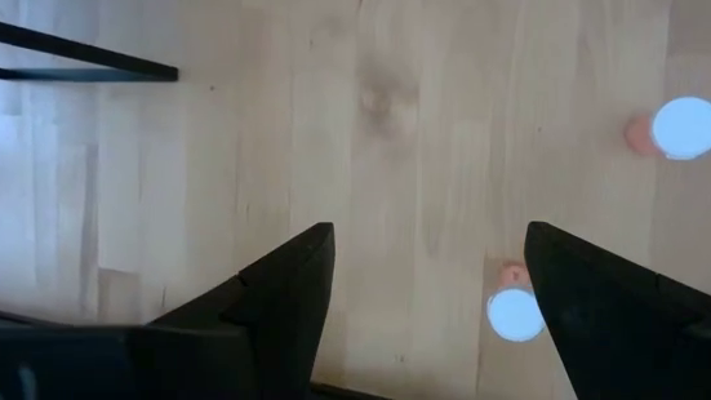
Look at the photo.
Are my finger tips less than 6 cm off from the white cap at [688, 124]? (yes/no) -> No
